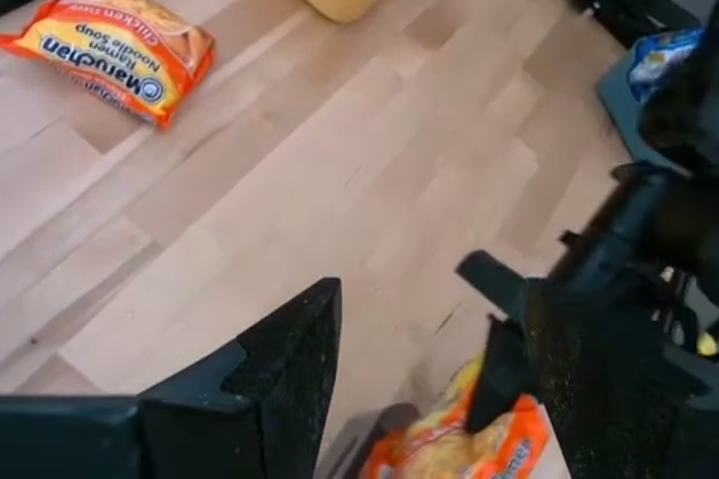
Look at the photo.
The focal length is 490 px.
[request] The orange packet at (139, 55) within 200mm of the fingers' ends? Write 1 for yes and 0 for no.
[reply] 0
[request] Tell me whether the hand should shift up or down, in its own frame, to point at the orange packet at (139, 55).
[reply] up
